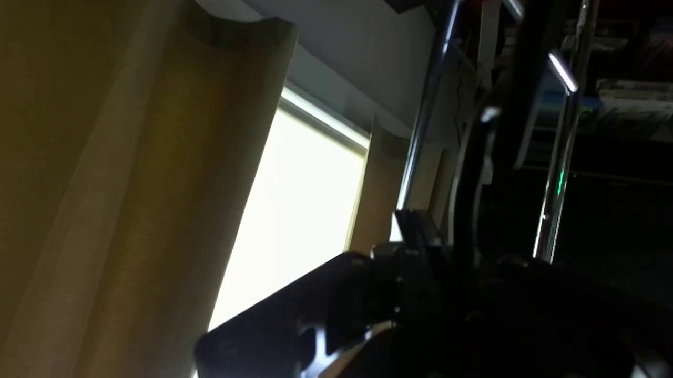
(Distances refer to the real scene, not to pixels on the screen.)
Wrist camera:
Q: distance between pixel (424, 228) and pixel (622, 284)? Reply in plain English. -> The distance of pixel (424, 228) from pixel (622, 284) is about 178.5 cm.
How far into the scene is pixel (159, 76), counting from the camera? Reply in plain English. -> From the lens, pixel (159, 76) is about 73.5 cm away.
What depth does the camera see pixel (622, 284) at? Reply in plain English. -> The depth of pixel (622, 284) is 152.2 cm.
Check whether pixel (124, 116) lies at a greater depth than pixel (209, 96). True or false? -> false
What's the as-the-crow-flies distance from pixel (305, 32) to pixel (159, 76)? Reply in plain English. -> The distance from pixel (305, 32) to pixel (159, 76) is 59.5 cm.
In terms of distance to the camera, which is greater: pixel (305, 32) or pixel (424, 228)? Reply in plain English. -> Ranking pixel (305, 32) and pixel (424, 228) by depth, the farther comes out as pixel (305, 32).
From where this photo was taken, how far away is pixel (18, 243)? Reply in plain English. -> The scene depth at pixel (18, 243) is 53.9 cm.
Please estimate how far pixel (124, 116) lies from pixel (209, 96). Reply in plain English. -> Between pixel (124, 116) and pixel (209, 96), the distance is 20.6 cm.
